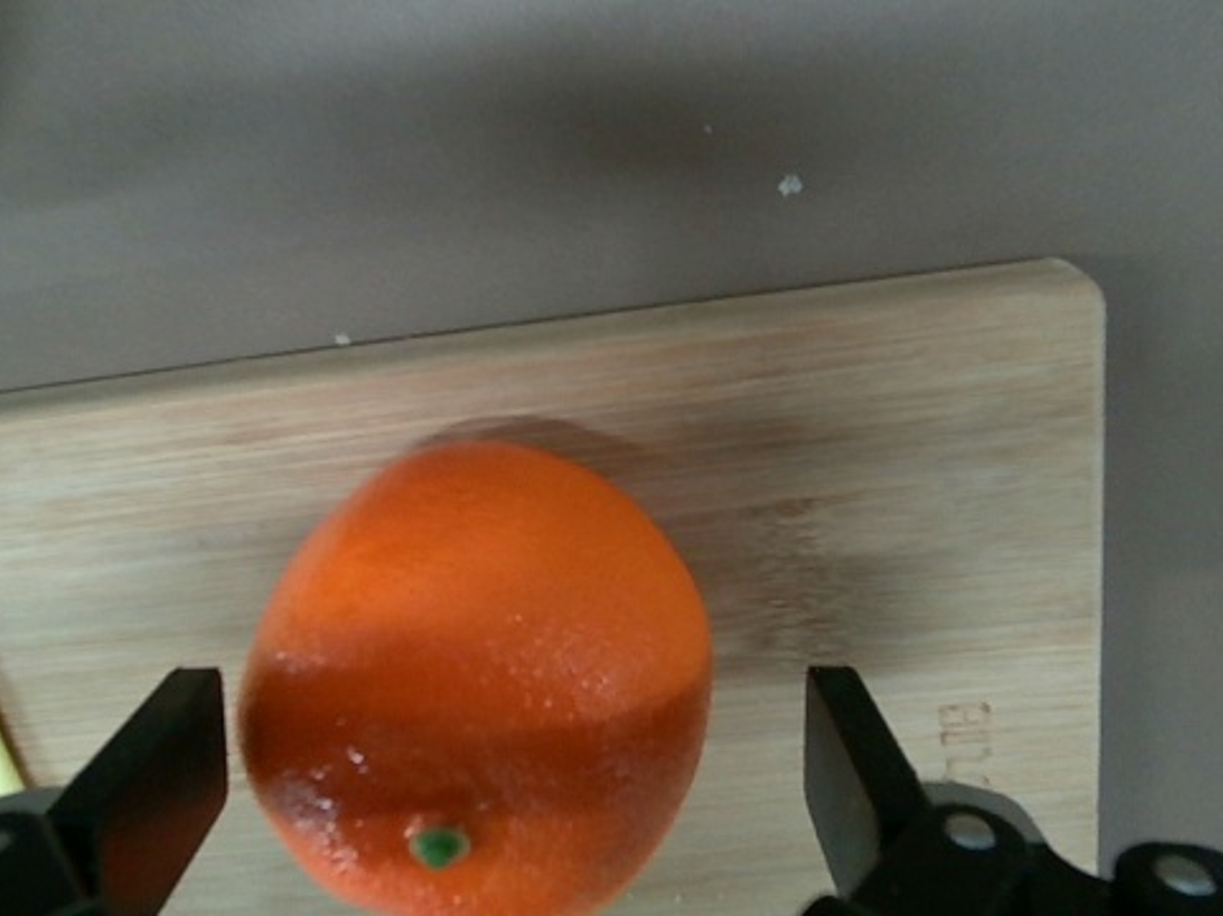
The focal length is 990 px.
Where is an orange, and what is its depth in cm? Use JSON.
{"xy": [479, 675], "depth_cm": 13.4}
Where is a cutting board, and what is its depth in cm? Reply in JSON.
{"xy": [868, 459], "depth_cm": 17.8}
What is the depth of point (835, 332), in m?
0.171
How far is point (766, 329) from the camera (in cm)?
17.3
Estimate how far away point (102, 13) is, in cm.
17.1
